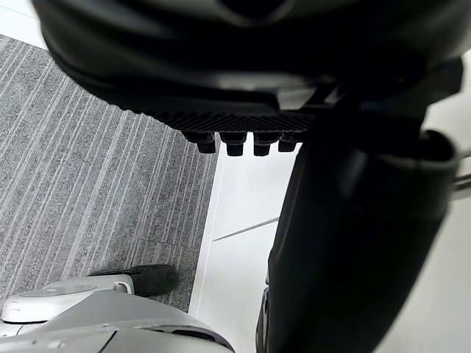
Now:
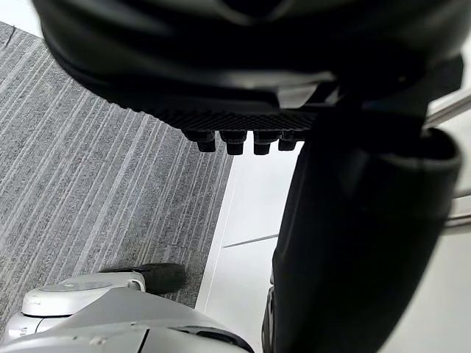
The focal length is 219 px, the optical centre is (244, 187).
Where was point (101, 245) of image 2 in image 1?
[87, 249]
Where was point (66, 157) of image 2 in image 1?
[43, 160]
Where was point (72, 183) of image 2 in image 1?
[52, 187]
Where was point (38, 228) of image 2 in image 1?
[21, 235]
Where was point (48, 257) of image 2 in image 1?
[33, 264]
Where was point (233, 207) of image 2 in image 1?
[221, 199]
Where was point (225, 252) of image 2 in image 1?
[216, 245]
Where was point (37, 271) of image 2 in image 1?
[23, 279]
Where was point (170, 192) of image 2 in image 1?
[156, 189]
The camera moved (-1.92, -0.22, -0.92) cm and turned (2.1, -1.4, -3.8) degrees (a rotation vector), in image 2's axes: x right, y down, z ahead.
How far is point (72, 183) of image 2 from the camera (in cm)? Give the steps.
Same point in image 1: (52, 187)
Lens distortion: small
Corrected for the turn = (52, 187) rotated by (-2.1, 1.4, 3.8) degrees = (61, 183)
Disparity in x = 61 − 72 = -11 px
Pixels from centre = 61 − 244 = -183 px
Depth = (focal length × move right − pixels from centre × move ahead) ÷ disparity = (219 × (-1.92) − (-183) × (-0.92)) ÷ (-11) = (-420.48 − 168.36) ÷ (-11) = -588.84 ÷ (-11) = 53.5 cm
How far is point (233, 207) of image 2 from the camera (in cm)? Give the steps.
Same point in image 1: (221, 199)
Lens distortion: small
Corrected for the turn = (221, 199) rotated by (-2.1, 1.4, 3.8) degrees = (225, 206)
Disparity in x = 225 − 233 = -8 px, too small to triangulate
Depth ≈ 57.0 cm
